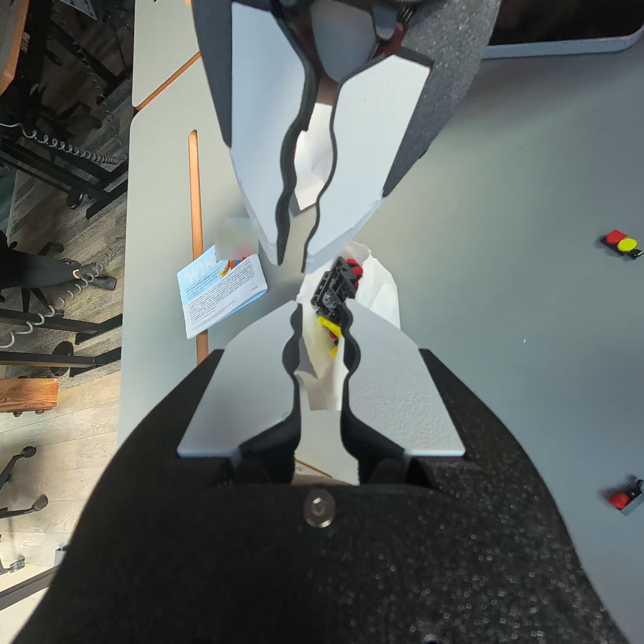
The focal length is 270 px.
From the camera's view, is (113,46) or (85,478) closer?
(85,478)

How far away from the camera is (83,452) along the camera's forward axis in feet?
5.20

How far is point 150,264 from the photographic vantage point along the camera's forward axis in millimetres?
415

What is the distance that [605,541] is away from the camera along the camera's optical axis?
0.16 meters

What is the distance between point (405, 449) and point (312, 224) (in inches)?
10.71

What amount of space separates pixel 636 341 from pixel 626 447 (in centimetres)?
6.5

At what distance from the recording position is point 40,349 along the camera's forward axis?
207.4 centimetres

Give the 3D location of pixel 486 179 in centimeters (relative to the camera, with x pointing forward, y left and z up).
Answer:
(22.6, -13.8, 11.9)

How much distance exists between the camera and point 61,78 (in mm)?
2904

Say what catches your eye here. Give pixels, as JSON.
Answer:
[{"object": "torn white paper bag", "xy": [379, 289]}]

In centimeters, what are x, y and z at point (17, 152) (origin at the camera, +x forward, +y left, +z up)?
(157.7, 177.7, 99.2)

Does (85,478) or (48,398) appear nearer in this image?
(85,478)

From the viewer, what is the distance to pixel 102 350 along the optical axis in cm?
171.6

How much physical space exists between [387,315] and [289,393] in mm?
146

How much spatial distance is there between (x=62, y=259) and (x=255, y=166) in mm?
2704

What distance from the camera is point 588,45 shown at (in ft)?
0.67

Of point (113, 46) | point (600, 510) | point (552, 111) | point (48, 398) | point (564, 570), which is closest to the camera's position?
point (564, 570)

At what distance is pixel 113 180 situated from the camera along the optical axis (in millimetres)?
2056
